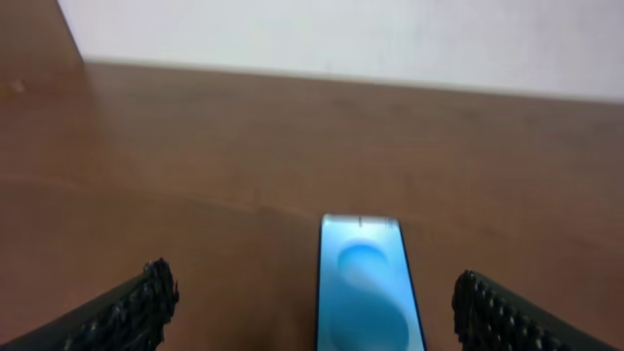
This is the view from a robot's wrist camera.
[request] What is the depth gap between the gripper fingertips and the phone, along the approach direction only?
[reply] ~93 mm.
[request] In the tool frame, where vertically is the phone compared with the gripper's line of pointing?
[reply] Down 114 mm.
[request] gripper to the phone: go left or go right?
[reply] Right.
